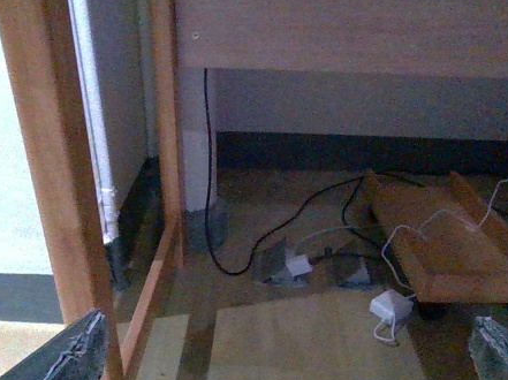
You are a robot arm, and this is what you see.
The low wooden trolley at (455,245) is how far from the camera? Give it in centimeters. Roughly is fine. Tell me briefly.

It's about 92 cm away.

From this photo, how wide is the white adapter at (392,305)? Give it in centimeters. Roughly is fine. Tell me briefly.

Probably around 6 cm.

